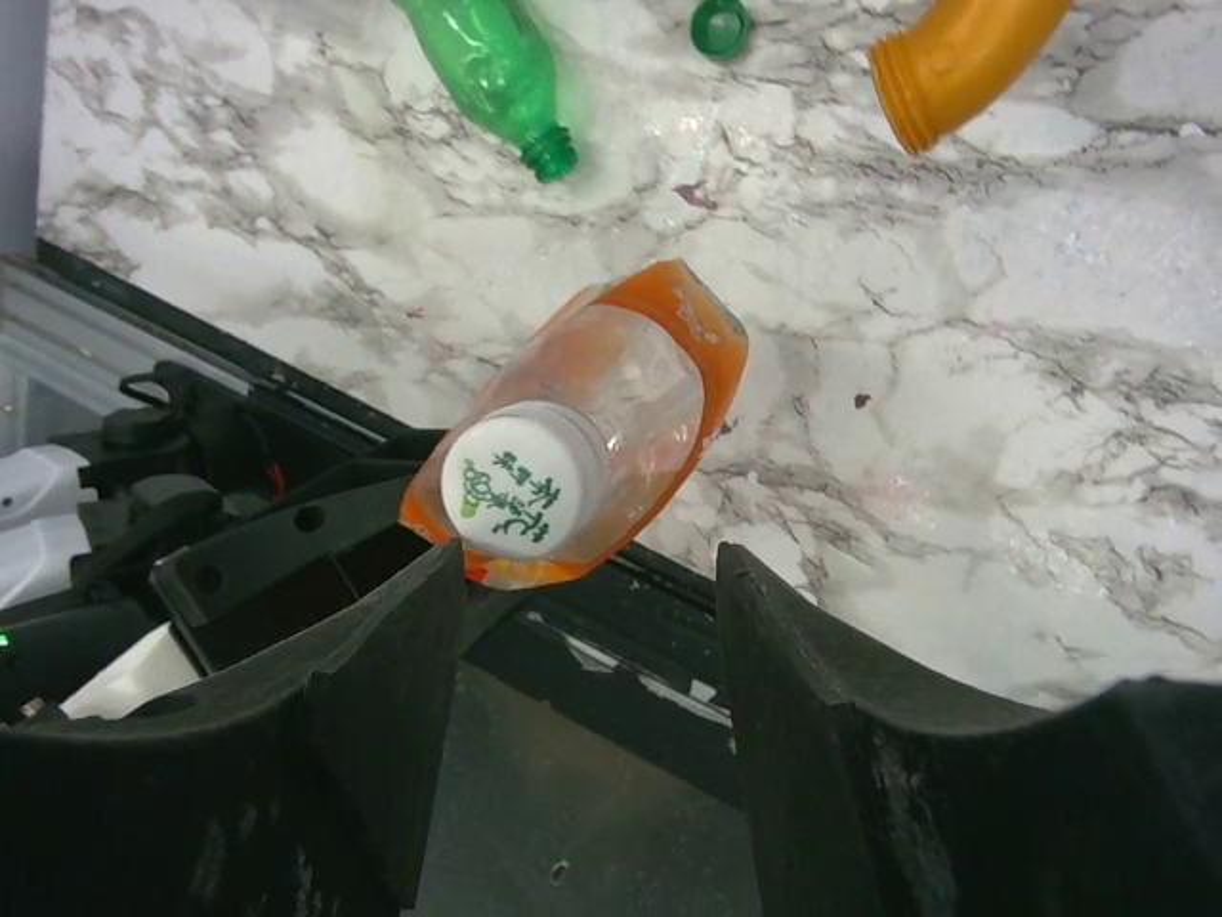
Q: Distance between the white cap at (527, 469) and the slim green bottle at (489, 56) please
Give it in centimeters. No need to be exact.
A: 33 cm
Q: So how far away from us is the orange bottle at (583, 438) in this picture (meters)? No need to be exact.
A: 0.15 m
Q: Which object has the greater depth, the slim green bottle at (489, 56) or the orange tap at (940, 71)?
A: the slim green bottle
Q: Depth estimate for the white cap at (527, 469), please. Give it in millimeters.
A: 142 mm
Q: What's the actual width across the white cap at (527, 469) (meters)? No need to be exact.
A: 0.03 m
